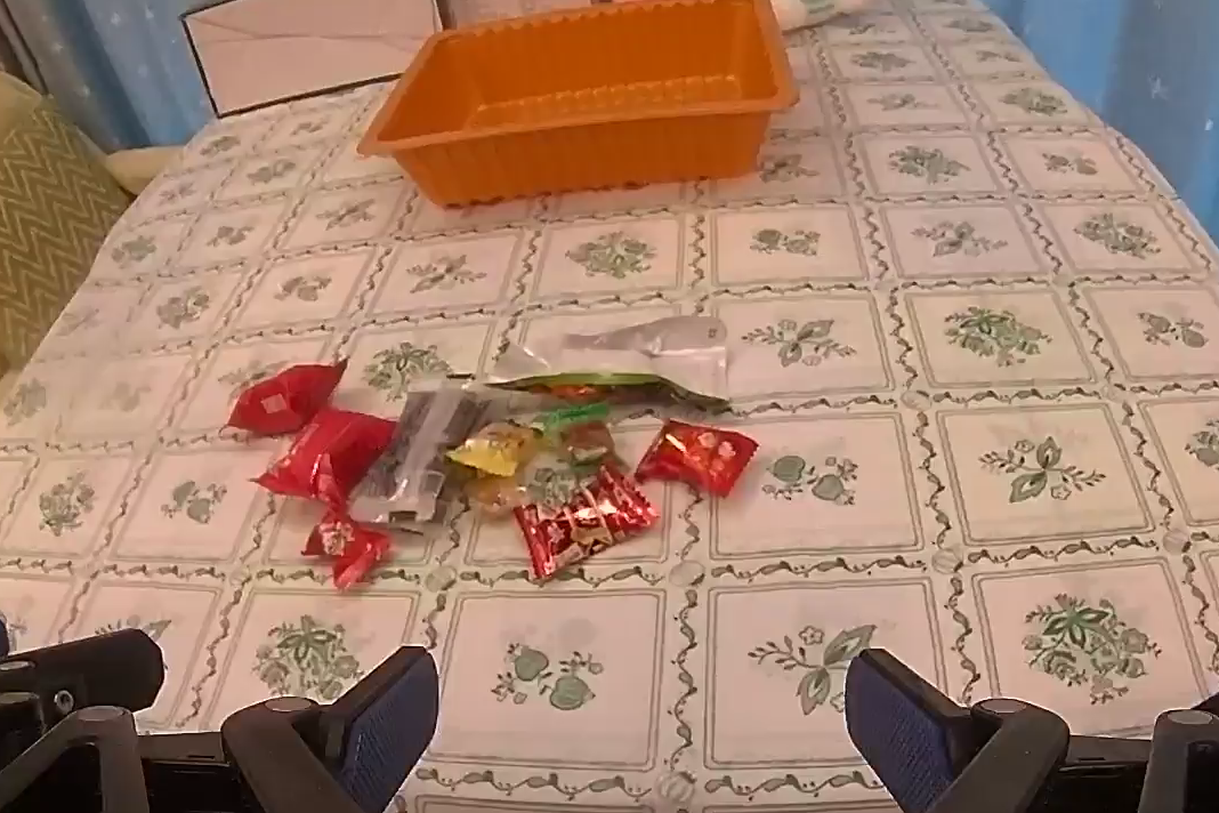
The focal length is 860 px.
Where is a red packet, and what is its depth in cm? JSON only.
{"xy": [709, 459], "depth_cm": 34.7}
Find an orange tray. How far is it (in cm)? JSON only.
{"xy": [702, 63], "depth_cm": 61.8}
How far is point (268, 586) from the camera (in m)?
0.35
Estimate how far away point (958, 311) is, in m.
0.41
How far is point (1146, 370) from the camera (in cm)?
36.5
